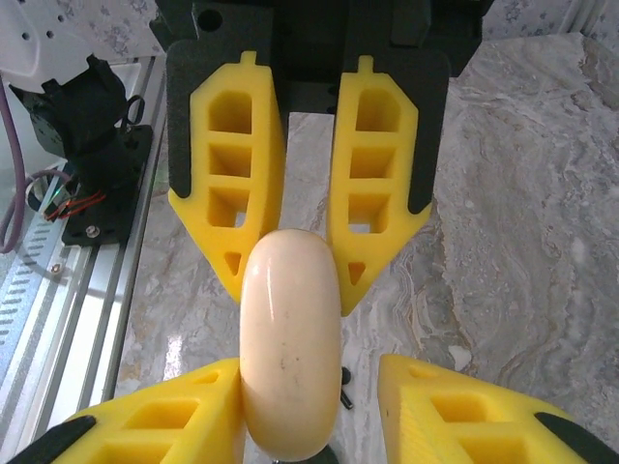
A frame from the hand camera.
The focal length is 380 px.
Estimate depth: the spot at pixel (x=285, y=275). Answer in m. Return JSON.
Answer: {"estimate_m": 0.080}
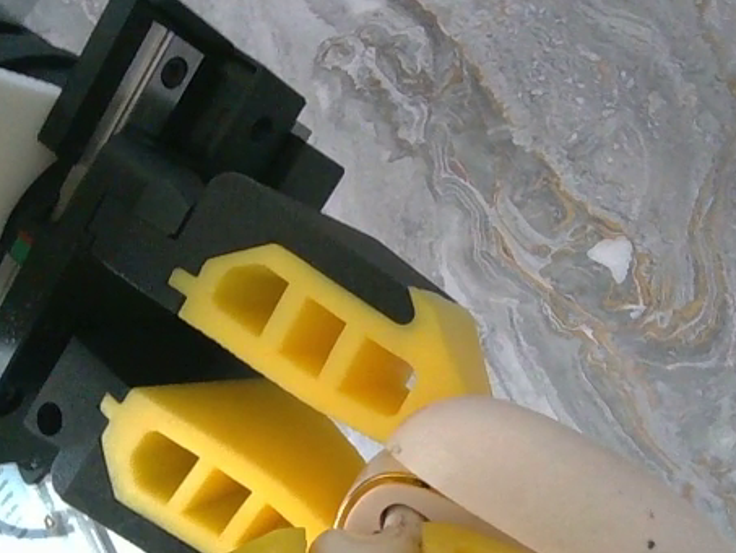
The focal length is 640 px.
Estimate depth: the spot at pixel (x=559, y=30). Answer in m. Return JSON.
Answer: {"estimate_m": 0.336}
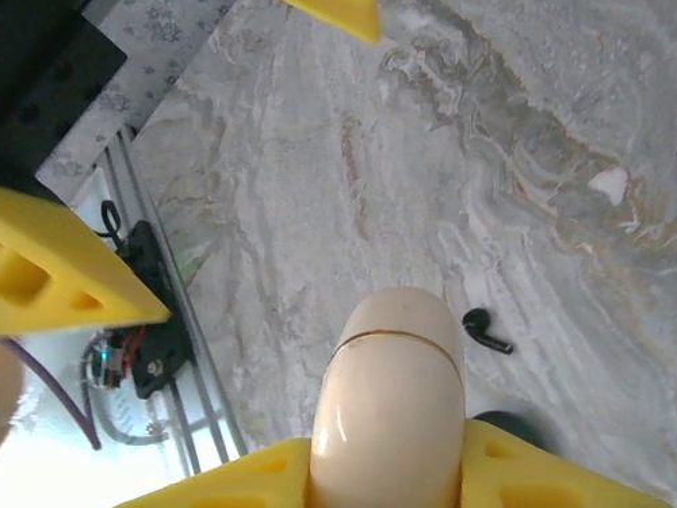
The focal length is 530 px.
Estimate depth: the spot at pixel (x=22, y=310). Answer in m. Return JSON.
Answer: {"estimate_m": 0.125}
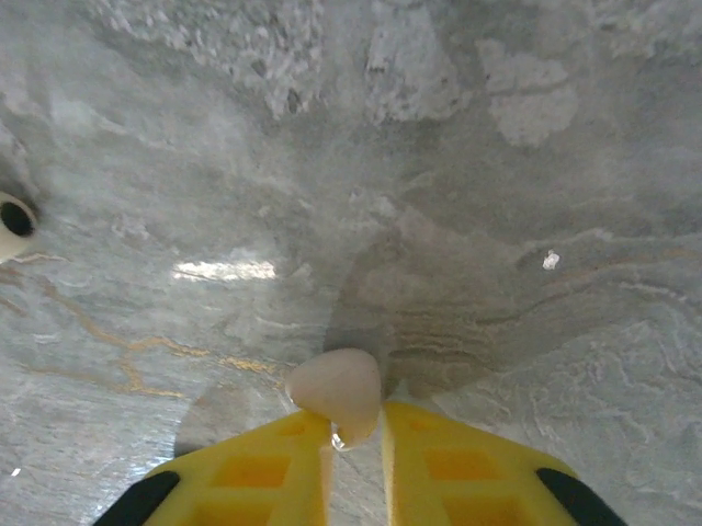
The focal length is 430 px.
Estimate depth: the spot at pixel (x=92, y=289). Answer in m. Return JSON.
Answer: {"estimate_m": 0.091}
